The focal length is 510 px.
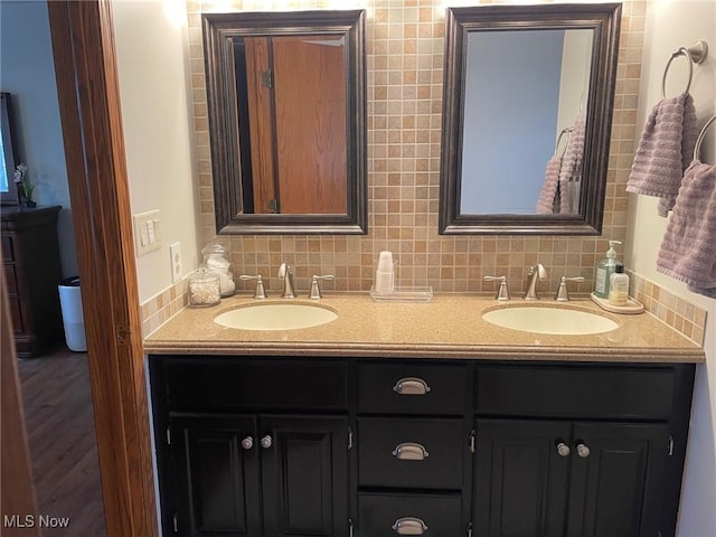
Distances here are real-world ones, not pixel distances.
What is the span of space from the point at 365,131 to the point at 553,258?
0.86 m

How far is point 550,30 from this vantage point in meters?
1.78

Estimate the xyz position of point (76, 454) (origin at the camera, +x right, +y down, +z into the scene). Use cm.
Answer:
(-128, 84, 233)

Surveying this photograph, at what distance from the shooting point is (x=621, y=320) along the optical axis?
170cm

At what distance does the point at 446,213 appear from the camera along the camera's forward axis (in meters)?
1.92

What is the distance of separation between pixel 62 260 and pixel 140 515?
2.61 metres

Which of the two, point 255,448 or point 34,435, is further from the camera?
point 34,435

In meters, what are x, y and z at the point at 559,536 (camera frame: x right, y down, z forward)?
(0.62, 0.82, 1.57)

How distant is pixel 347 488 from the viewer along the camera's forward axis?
1599 millimetres

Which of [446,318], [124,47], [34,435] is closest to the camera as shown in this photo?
[124,47]

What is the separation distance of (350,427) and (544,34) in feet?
4.84

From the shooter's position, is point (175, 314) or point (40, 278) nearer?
point (175, 314)

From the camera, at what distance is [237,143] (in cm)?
194

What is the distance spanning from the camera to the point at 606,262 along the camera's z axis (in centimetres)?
186

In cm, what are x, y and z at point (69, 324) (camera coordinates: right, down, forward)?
(-189, 37, 337)

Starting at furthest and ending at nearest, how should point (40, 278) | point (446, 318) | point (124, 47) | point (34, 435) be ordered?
point (40, 278)
point (34, 435)
point (446, 318)
point (124, 47)

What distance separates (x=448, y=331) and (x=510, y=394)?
0.84 feet

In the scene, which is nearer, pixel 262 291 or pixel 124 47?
pixel 124 47

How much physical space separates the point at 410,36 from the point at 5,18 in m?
2.96

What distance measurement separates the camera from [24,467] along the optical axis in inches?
19.9

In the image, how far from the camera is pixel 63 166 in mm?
3525

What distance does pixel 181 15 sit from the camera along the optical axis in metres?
1.82

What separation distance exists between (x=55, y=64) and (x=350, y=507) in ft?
4.96
